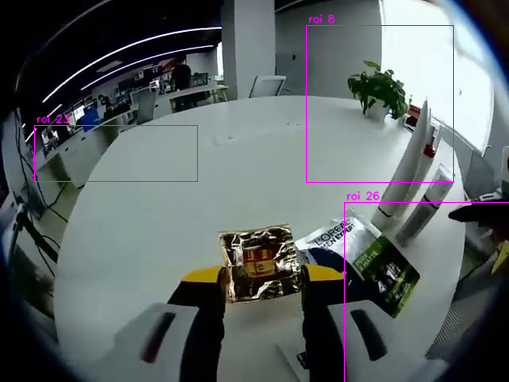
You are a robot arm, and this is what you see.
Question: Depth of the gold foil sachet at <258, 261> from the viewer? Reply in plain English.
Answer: Close to 12.0 cm.

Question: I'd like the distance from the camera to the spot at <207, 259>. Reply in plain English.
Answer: Estimated at 18.0 cm.

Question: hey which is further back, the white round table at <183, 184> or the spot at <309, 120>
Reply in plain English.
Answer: The spot at <309, 120> is more distant.

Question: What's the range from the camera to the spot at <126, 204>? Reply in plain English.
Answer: 24.6 cm or so.

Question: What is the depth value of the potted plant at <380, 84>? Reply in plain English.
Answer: Approximately 55.6 cm.

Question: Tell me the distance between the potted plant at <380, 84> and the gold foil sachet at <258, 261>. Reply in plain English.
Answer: 96.4 cm

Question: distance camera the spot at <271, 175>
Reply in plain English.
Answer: Around 30.1 cm.

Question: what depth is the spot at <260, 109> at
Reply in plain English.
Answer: 69.1 cm from the camera.

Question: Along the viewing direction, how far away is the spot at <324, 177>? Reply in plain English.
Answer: It's 29.5 cm away.

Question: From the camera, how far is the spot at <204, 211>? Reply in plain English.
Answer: Looks like 23.7 cm.

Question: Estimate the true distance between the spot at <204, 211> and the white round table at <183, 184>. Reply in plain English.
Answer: ~8.9 cm

